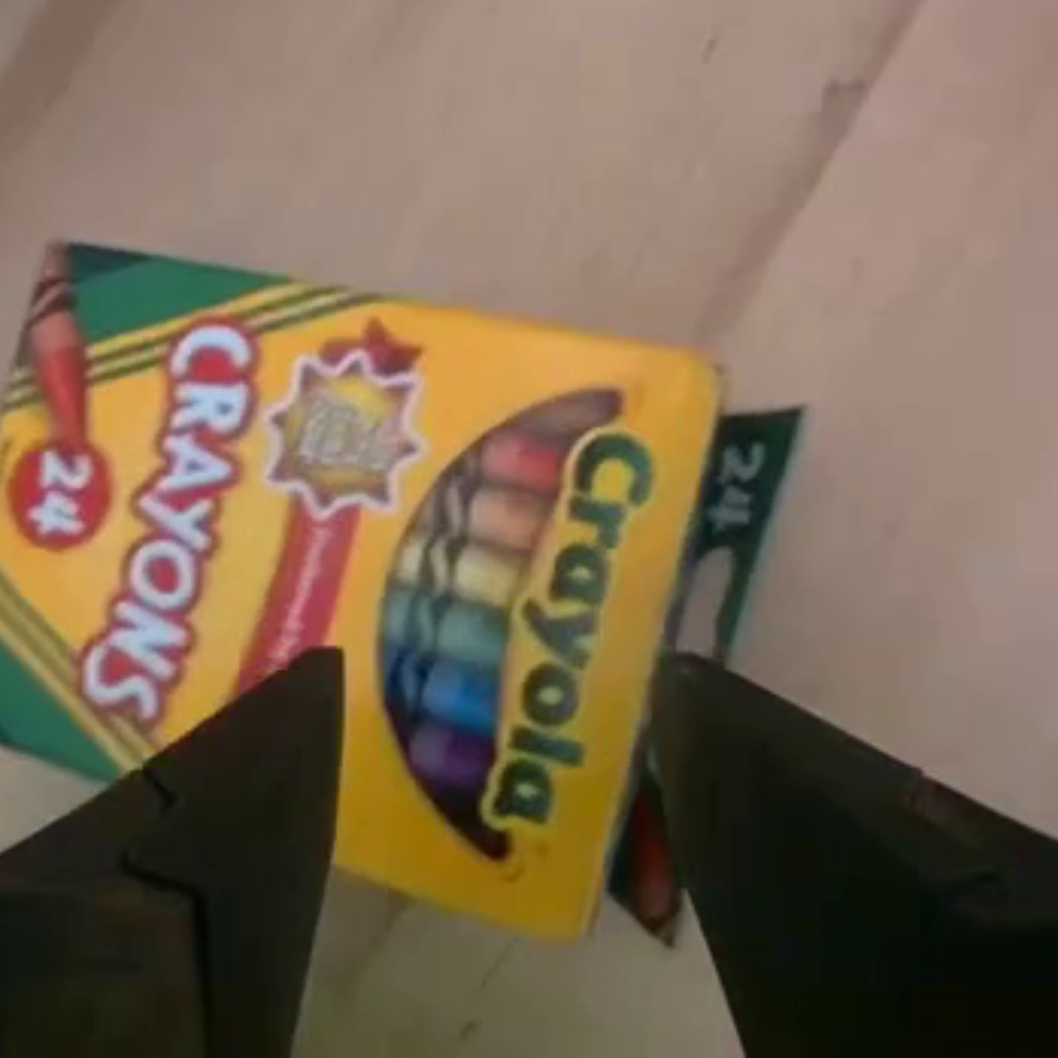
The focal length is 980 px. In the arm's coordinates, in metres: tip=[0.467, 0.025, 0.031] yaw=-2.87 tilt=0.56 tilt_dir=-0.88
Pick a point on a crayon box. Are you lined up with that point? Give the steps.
Crayon box: at (344, 622)
Spot straight below the gripper: (523, 683)
Gap right in the image ≈ -0.021 m
Gap up in the image ≈ 0.007 m
Image right, in the arm's axes = (cos(yaw), sin(yaw)) = (cos(-2.87), sin(-2.87)) = (-0.963, -0.268)
Image up, in the arm's axes = (-sin(yaw), cos(yaw)) = (0.268, -0.963)
Move = gap right × image right + gap up × image up = -0.021 × (-0.963, -0.268) + 0.007 × (0.268, -0.963) = (0.022, -0.001) m
New position = tip + move = (0.467, 0.025) + (0.022, -0.001) = (0.489, 0.024) m
Distance to move = √(0.022² + (-0.001)²) = 0.022 m
Lined up (within 0.02 m)? 0.022 ≥ 0.02, so no
